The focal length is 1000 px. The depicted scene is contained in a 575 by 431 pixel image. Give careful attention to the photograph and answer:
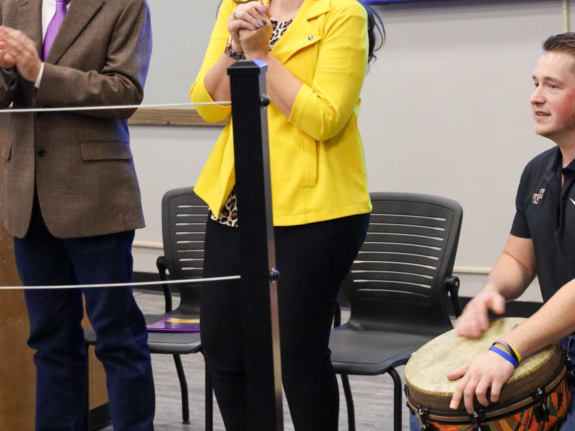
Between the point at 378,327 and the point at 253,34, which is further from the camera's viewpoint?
the point at 378,327

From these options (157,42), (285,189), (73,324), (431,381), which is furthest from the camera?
(157,42)

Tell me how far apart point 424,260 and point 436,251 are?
4cm

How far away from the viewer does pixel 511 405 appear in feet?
5.90

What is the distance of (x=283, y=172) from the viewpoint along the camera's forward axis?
2.30m

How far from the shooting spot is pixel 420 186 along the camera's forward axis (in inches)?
180

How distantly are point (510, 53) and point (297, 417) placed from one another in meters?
2.33

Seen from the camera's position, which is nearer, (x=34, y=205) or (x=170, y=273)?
(x=34, y=205)

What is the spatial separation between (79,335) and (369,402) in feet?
3.72

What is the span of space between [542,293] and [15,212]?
135cm

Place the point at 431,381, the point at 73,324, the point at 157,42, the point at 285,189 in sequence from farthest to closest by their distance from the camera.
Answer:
the point at 157,42 > the point at 73,324 > the point at 285,189 > the point at 431,381

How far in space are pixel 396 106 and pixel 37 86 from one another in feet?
7.82

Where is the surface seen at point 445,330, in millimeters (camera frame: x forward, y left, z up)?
(2716, -429, -313)

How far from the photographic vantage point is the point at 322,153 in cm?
230

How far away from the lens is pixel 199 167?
512 cm

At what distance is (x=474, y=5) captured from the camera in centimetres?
428

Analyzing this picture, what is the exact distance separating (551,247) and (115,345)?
4.01 feet

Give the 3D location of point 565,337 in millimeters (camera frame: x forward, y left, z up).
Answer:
(2064, -580, -255)

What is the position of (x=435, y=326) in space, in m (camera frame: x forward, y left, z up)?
(2.74, -0.41, -0.31)

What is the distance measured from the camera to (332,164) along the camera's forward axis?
232 cm

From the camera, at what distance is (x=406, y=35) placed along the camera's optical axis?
4487 mm

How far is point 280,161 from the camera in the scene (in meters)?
2.31

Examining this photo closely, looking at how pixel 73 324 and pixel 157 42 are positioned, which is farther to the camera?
pixel 157 42
